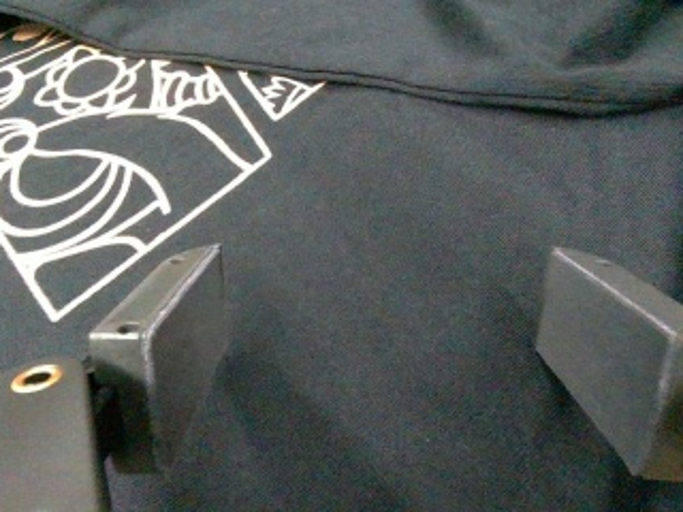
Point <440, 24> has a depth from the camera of 150 mm.
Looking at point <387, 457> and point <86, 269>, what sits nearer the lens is point <387, 457>.
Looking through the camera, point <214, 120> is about 147 mm away.
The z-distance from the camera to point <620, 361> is 69 mm.
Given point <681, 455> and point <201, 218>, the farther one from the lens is point <201, 218>.
